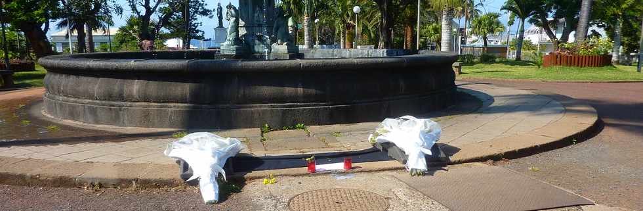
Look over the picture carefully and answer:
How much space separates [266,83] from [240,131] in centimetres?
79

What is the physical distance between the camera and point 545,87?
14.3 meters

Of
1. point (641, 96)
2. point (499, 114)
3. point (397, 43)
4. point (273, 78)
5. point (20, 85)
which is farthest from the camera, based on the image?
point (397, 43)

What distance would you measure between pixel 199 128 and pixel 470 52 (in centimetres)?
6032

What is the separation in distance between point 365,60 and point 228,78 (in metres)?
2.06

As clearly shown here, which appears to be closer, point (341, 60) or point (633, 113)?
point (341, 60)

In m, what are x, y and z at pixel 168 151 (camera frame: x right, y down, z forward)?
(-1.56, 0.47, 4.77)

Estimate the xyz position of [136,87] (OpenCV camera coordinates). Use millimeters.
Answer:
(-2778, -265, 6977)

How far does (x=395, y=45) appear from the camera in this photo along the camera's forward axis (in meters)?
59.0

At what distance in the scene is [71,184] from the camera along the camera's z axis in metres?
4.46

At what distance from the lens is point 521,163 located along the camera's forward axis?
5.27m

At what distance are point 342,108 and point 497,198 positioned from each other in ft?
11.1

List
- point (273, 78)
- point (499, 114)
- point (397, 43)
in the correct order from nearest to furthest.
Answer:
point (273, 78) < point (499, 114) < point (397, 43)

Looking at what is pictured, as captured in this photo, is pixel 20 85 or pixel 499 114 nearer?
pixel 499 114

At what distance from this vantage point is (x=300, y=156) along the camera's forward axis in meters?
5.26

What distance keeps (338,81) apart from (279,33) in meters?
5.65

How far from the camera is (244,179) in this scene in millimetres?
4637

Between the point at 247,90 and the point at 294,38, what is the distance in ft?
22.7

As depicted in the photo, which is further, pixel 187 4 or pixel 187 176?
pixel 187 4

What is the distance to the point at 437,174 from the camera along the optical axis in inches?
189

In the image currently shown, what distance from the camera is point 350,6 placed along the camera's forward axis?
160ft

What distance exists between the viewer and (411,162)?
4805 mm

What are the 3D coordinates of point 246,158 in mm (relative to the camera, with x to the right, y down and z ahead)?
(-809, 573, 5016)
